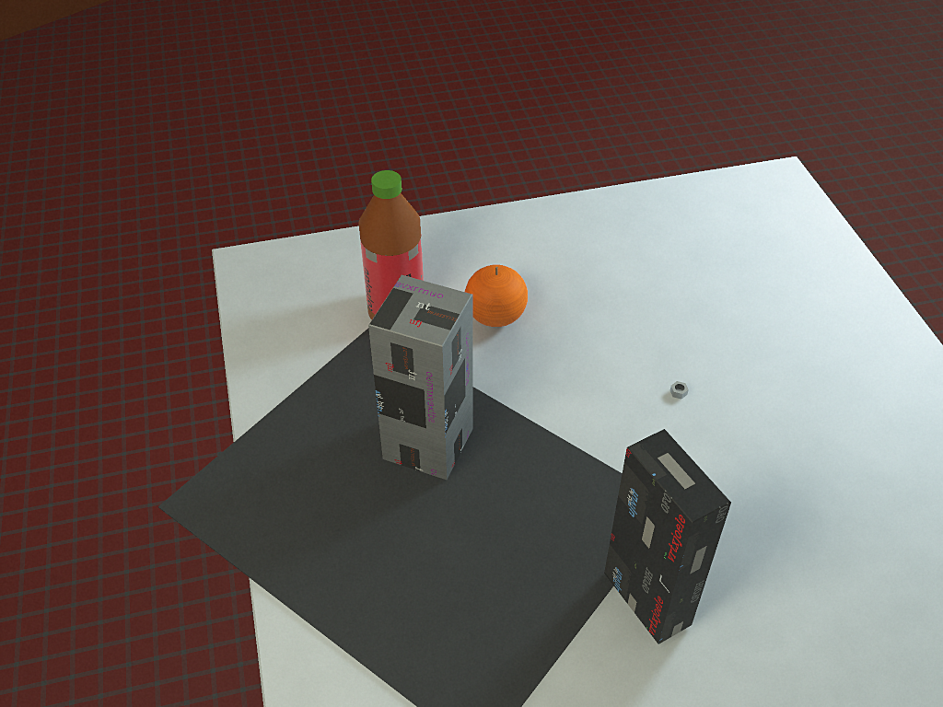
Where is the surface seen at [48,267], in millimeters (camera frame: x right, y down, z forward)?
(-961, -196, 2315)

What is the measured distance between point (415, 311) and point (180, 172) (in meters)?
1.85

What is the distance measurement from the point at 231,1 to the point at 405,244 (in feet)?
7.86

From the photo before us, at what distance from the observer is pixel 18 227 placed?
2.41m

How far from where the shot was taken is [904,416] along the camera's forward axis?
105.3cm

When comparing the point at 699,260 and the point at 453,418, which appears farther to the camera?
the point at 699,260

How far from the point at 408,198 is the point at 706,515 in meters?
1.84

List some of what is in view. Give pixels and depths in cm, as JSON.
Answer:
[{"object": "nut", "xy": [679, 387], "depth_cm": 107.7}]

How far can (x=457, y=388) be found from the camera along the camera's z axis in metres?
0.94

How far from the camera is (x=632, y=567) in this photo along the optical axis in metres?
0.86

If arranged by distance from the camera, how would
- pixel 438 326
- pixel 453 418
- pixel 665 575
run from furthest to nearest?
pixel 453 418 → pixel 438 326 → pixel 665 575

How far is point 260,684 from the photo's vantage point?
5.374 feet

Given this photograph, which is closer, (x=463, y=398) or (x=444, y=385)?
(x=444, y=385)

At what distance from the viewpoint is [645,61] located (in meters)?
2.90

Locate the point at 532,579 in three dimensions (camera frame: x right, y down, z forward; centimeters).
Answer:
(5.5, 20.4, 92.2)

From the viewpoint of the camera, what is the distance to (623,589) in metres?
0.90

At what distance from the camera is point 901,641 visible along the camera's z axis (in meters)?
0.88

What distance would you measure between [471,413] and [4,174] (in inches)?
78.47
